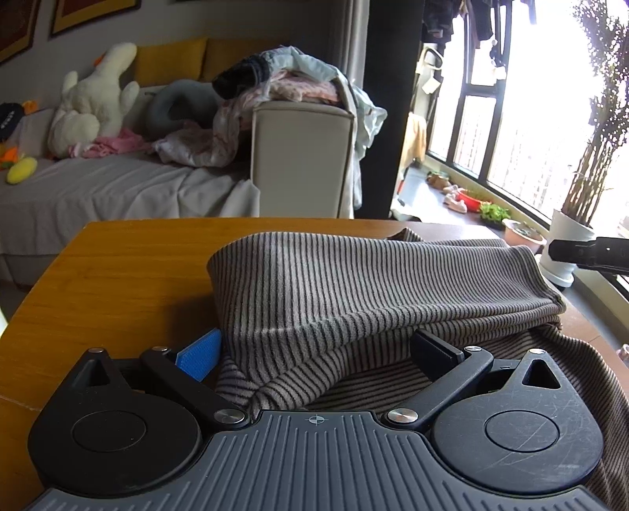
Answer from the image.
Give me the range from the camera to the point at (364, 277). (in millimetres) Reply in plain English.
Approximately 168 mm.
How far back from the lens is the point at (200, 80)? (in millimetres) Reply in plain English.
It's roughly 1140 mm from the lens.
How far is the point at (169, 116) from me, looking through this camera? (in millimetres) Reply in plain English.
Approximately 1017 mm.
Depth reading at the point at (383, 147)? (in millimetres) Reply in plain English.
That's 1191 mm.
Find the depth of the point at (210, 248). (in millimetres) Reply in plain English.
The camera is 282 mm from the point at (210, 248).
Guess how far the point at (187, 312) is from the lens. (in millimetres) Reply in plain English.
Around 202 mm.
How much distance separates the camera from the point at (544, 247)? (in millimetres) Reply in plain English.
Depth: 1418 mm.
